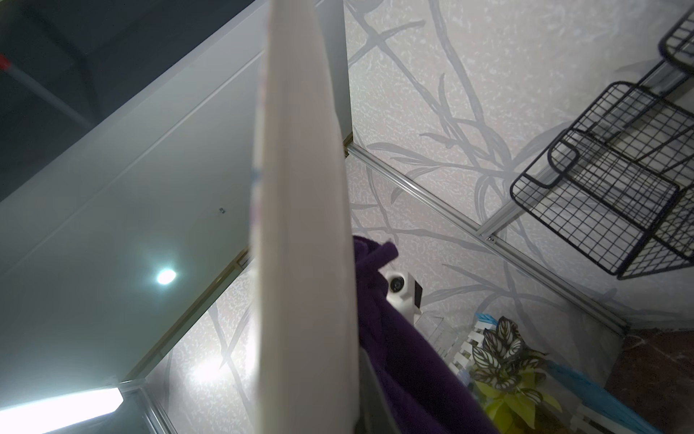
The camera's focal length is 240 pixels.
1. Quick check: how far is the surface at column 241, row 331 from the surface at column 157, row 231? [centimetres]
About 142.1 centimetres, straight-line.
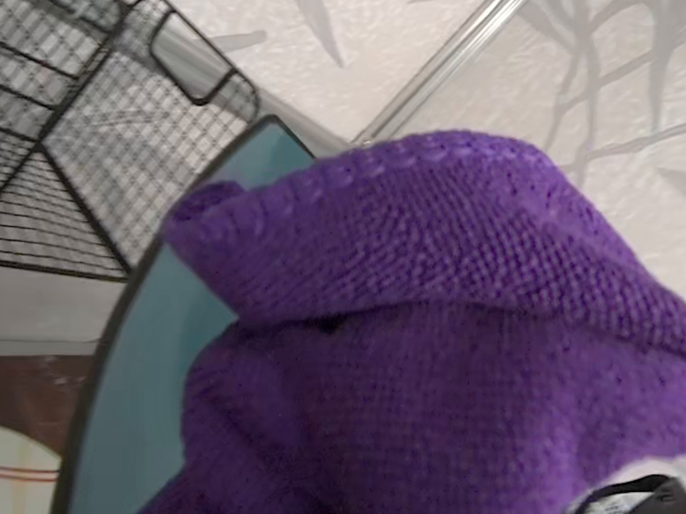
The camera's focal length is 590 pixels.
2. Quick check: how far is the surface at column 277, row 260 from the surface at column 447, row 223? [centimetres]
About 2.4 centimetres, straight-line.
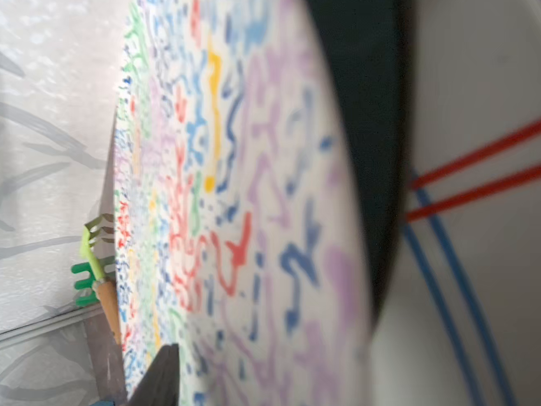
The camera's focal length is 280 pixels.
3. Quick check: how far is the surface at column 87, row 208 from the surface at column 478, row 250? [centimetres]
About 51.9 centimetres, straight-line.
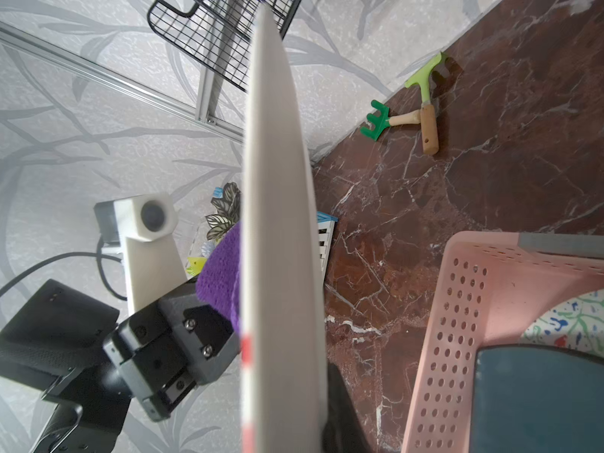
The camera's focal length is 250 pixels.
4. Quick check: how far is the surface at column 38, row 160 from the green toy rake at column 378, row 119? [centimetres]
About 81.8 centimetres, straight-line.
